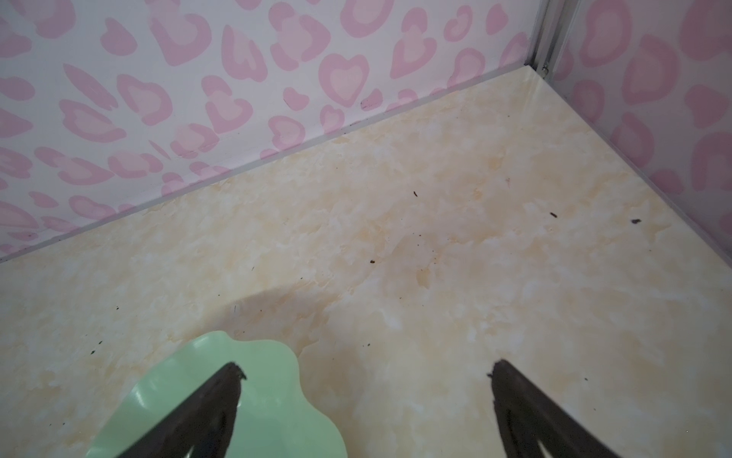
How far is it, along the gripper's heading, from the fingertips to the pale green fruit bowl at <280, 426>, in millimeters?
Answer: 69 mm
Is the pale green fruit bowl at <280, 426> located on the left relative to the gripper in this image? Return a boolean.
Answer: true
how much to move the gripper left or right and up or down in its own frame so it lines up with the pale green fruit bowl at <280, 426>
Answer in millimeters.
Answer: left: 72 mm / down: 162 mm
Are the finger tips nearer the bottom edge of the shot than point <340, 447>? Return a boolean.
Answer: false
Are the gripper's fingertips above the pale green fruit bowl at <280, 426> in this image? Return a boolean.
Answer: true
